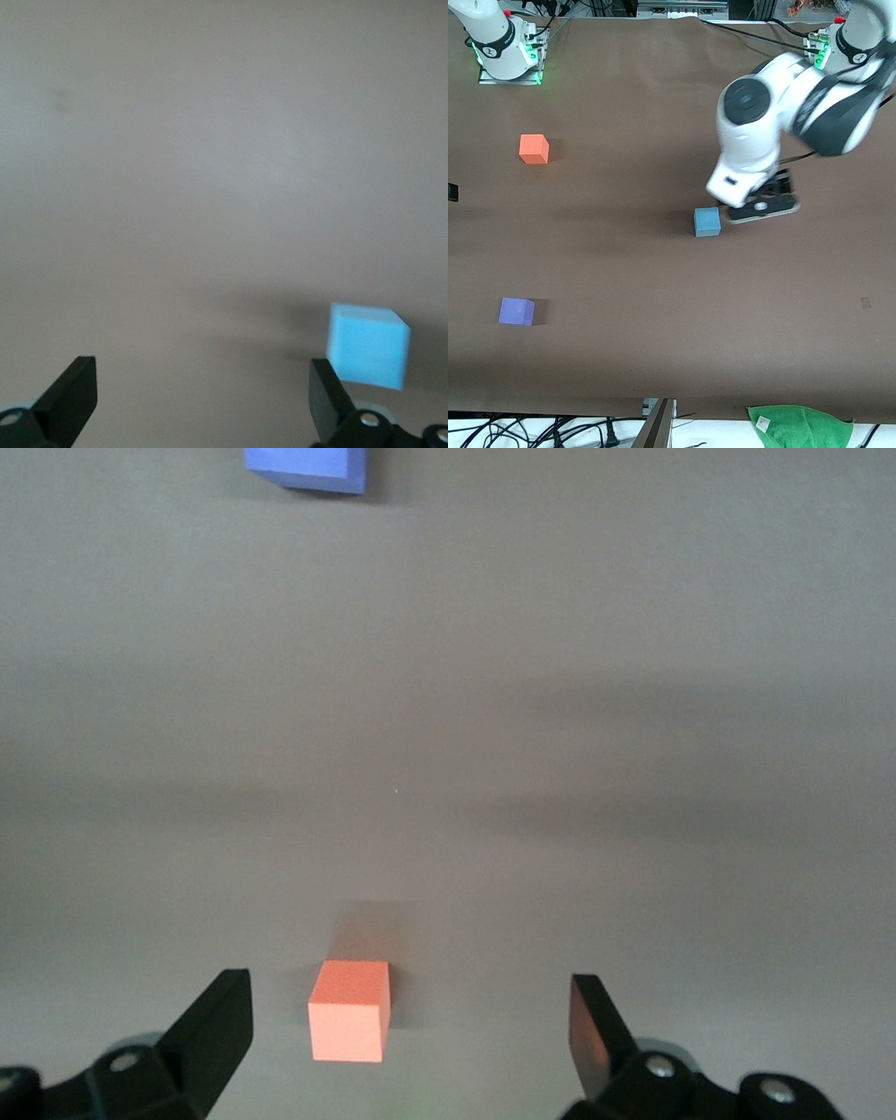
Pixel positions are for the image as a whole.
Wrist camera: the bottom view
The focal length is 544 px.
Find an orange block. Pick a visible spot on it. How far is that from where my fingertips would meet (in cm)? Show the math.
Where the fingertips would meet: pixel (415, 983), depth ≈ 16.4 cm
Orange block: pixel (349, 1011), depth ≈ 45.7 cm
Ahead = object depth - fingertip depth = 45.7 - 16.4 = 29.3 cm
Right of the fingertips ≈ -7.6 cm
Down from the fingertips ≈ 13.1 cm
Straight-line distance = sqrt(ahead^2 + right^2 + down^2) = sqrt(29.3^2 + (-7.6)^2 + 13.1^2) = 33.0 cm
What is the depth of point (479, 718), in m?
0.424
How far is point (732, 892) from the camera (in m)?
0.477
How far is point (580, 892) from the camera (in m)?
0.479
